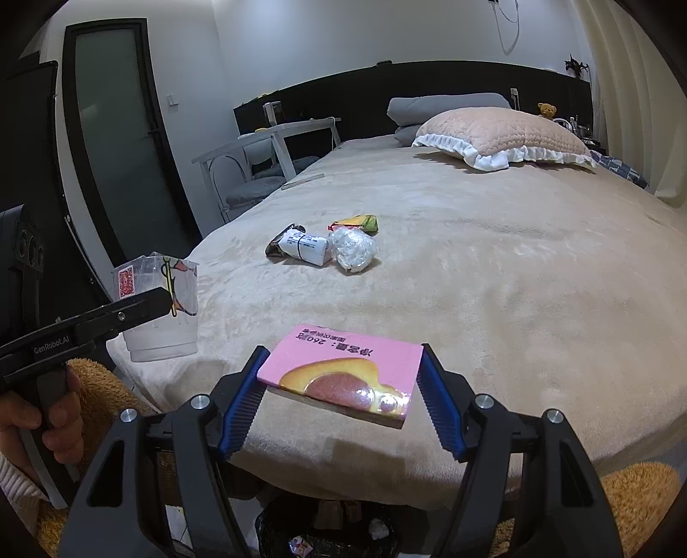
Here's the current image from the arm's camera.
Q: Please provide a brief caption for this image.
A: Grippers collecting items beside a bed
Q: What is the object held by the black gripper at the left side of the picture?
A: It is a clear plastic cup with printed decoration.
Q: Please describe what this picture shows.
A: The picture shows a gripper holding a pink box in front of a beige-covered bed with a few small wrappers and a ruffled pillow on it, while another gripper at the left holds a clear plastic cup.
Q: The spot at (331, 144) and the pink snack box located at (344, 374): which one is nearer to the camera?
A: pink snack box located at (344, 374)
